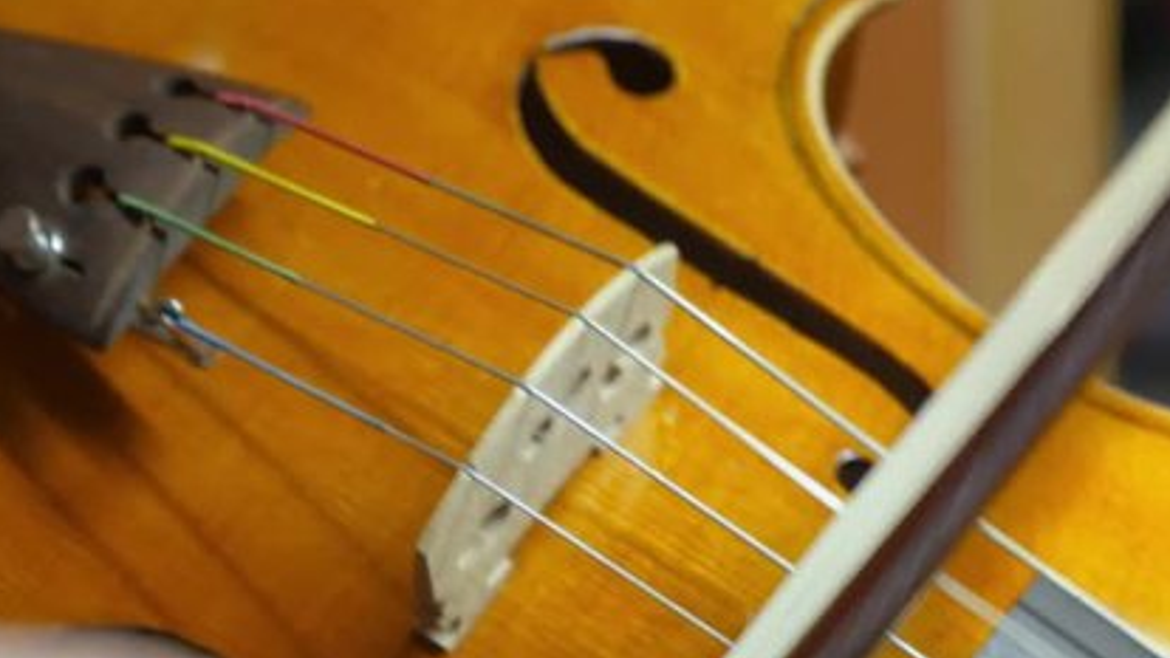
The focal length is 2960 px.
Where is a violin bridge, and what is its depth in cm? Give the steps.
Location: (541, 444)
Edges: (416, 628), (674, 247)
Size in pixels = √((674 − 416)² + (628 − 247)²) = 460 px
Real size ≈ 4.7 cm
Distance = focal length × real size ÷ size in pixels = 2960 × 4.7 ÷ 460 = 30.2 cm
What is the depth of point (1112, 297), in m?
0.273
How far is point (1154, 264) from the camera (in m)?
0.276
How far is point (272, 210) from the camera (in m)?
0.329
